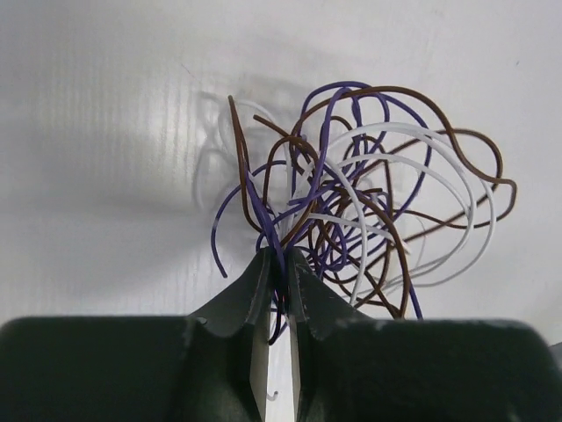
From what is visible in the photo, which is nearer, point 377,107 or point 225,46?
point 225,46

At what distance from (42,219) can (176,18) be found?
0.096 m

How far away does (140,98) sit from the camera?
0.139 metres

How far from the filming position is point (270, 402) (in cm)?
21.6

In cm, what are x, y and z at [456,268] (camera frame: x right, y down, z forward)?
(14.4, 3.8, 26.1)

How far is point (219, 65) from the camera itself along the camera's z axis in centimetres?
14.9

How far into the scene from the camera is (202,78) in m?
0.147

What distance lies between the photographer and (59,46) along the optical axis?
4.88 inches

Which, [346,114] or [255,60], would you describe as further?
[346,114]

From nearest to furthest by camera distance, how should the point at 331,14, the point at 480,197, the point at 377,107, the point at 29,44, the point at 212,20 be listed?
the point at 29,44 → the point at 212,20 → the point at 331,14 → the point at 377,107 → the point at 480,197

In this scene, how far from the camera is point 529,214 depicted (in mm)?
287

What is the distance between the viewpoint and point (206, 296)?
175 millimetres

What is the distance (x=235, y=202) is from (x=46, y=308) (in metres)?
0.092

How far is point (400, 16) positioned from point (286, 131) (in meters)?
0.093

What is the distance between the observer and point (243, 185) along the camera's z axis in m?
0.161

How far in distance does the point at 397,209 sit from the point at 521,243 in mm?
169

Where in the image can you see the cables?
[369, 202]

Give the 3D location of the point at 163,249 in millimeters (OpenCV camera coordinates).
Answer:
(-50, 13, 159)
